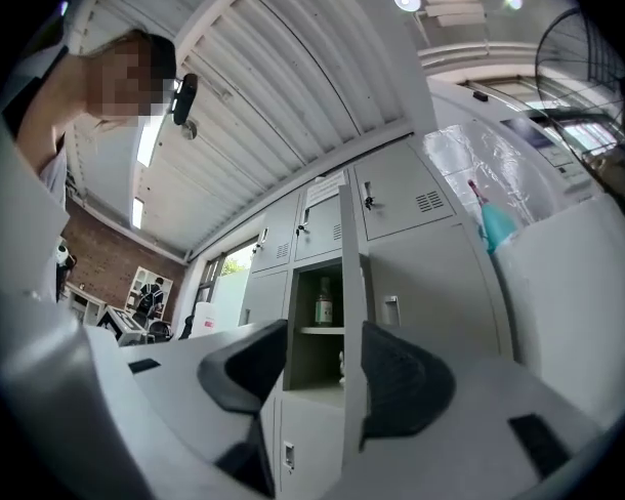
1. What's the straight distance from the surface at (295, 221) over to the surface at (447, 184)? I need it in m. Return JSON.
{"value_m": 0.61}
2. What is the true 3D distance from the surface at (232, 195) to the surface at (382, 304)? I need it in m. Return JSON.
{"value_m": 2.54}
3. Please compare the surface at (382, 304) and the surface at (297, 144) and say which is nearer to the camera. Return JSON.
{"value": "surface at (382, 304)"}
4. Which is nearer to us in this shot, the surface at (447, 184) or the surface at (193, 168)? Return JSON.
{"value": "surface at (447, 184)"}
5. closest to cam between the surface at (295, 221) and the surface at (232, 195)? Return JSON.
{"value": "surface at (295, 221)"}
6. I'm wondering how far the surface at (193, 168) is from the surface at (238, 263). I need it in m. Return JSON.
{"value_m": 1.71}
